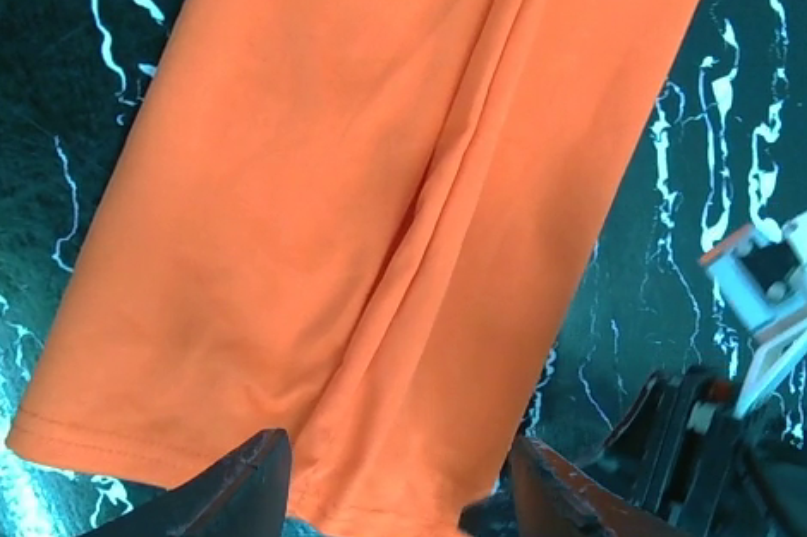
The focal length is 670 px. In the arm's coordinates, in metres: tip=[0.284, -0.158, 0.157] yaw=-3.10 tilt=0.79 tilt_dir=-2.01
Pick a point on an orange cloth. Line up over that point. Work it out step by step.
Orange cloth: pixel (380, 144)
Going straight down, the gripper lands at: (254, 350)
Gap right in the image ≈ 0.051 m
Gap up in the image ≈ 0.083 m
Image right, in the arm's axes = (cos(yaw), sin(yaw)) = (cos(-3.10), sin(-3.10)) = (-0.999, -0.042)
Image up, in the arm's axes = (-sin(yaw), cos(yaw)) = (0.042, -0.999)
Move = gap right × image right + gap up × image up = 0.051 × (-0.999, -0.042) + 0.083 × (0.042, -0.999) = (-0.047, -0.085) m
New position = tip + move = (0.284, -0.158) + (-0.047, -0.085) = (0.237, -0.243) m
Distance to move = √((-0.047)² + (-0.085)²) = 0.097 m
Lined up before moving (within 0.02 m)? 0.097 ≥ 0.02, so no
